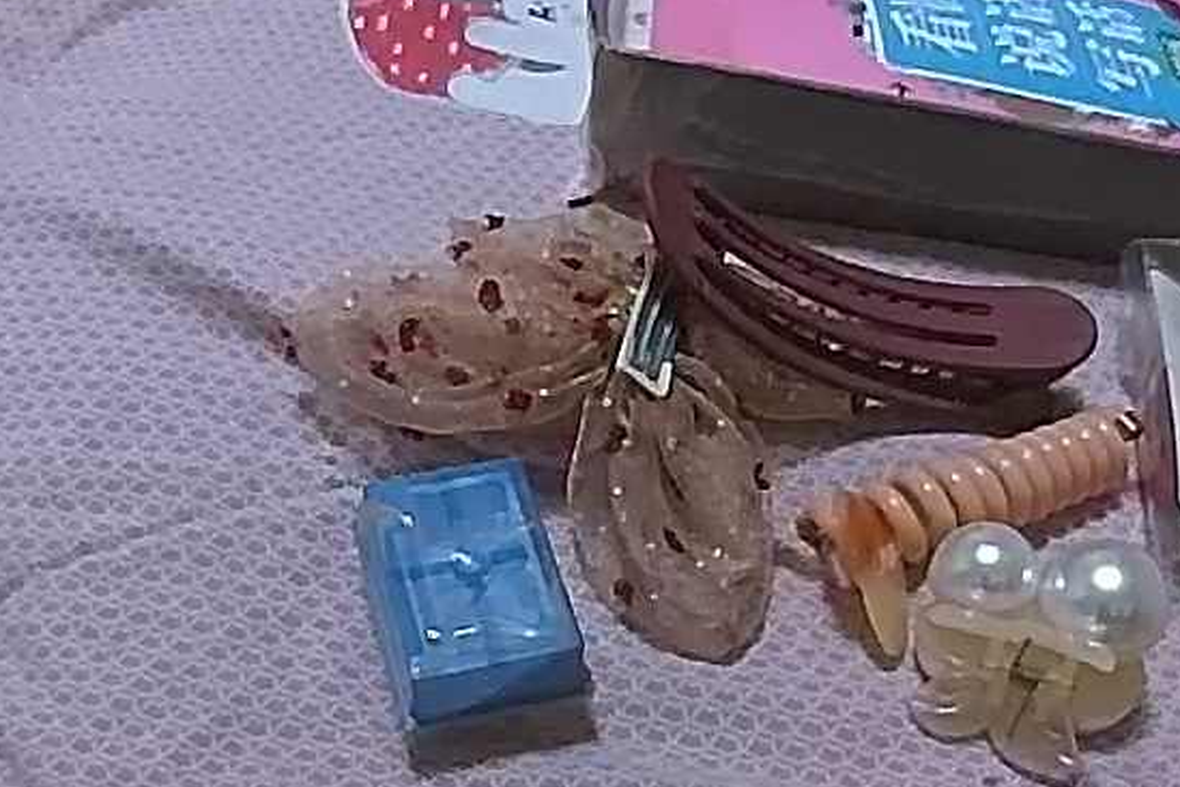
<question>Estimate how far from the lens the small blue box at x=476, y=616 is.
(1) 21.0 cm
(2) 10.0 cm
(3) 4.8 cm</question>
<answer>(1) 21.0 cm</answer>
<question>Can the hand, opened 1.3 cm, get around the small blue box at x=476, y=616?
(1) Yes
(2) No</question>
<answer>(2) No</answer>
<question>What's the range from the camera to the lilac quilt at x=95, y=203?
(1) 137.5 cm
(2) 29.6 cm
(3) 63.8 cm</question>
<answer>(2) 29.6 cm</answer>
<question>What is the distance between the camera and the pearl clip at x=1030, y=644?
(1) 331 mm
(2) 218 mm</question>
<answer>(2) 218 mm</answer>
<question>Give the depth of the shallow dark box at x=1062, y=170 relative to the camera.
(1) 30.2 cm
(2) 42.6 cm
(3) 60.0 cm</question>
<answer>(1) 30.2 cm</answer>
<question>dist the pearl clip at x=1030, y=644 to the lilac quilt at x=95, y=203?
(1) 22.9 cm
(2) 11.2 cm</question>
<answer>(1) 22.9 cm</answer>
